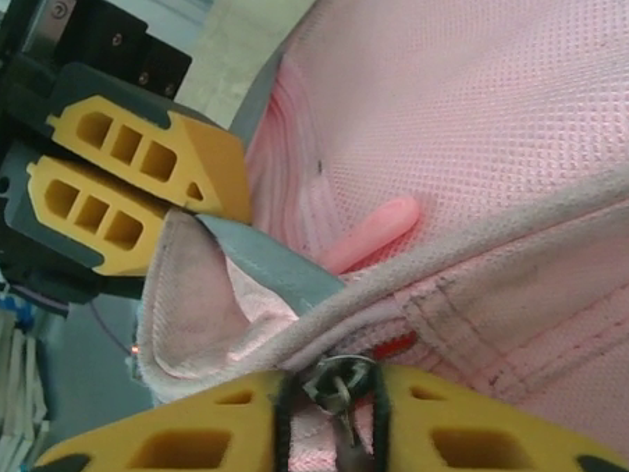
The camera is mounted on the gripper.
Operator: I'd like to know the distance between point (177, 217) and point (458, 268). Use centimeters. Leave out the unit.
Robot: 9.0
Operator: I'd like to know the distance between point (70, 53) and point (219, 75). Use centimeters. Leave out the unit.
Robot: 41.6
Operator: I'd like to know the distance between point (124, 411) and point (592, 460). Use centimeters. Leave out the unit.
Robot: 56.2
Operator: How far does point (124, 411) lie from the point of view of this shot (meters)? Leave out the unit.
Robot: 0.559
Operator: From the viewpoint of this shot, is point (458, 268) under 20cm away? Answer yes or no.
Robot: Yes
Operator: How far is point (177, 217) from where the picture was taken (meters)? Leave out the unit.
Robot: 0.157
